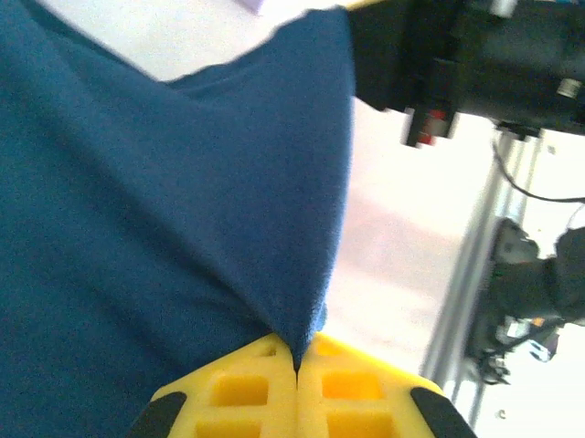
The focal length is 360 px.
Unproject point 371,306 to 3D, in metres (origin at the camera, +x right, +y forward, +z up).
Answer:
(0.075, 0.345, -0.084)

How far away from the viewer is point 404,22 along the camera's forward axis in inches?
6.66

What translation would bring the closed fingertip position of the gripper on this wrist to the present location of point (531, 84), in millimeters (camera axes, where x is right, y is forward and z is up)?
(108, 70, 96)

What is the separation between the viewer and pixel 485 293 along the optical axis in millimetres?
411

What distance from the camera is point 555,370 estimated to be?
0.43 metres

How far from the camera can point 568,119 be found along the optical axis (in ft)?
0.55

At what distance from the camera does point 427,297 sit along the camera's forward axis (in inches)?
14.86

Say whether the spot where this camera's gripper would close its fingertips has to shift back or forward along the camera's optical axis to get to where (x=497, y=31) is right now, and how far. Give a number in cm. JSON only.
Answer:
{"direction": "forward", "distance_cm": 6.7}

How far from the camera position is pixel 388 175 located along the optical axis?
409 mm

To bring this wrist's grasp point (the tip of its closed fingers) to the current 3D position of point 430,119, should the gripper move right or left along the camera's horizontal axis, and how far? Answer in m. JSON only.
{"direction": "right", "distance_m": 0.065}

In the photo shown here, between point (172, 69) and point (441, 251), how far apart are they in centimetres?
34.1

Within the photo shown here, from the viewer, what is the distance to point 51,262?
0.570ft

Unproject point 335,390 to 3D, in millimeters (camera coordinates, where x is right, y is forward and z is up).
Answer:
(9, 72, -35)

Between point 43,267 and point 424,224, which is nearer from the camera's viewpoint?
point 43,267

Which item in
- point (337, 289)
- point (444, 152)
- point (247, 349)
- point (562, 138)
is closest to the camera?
point (247, 349)

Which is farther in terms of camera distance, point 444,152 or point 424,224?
point 444,152

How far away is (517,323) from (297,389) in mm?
435

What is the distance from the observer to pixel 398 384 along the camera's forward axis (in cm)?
6.5

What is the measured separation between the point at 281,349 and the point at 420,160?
1.333 feet

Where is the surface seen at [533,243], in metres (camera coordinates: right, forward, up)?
(0.321, 0.476, -0.033)

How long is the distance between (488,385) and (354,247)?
0.21 meters

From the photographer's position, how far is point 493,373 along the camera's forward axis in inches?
14.84

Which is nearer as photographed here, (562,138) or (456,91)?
(456,91)

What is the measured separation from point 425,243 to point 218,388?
370 mm

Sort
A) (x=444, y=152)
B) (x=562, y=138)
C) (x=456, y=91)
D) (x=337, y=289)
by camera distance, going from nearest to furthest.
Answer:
(x=456, y=91) → (x=337, y=289) → (x=444, y=152) → (x=562, y=138)

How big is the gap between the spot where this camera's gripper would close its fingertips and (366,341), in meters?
0.26

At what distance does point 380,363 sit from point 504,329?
40.6cm
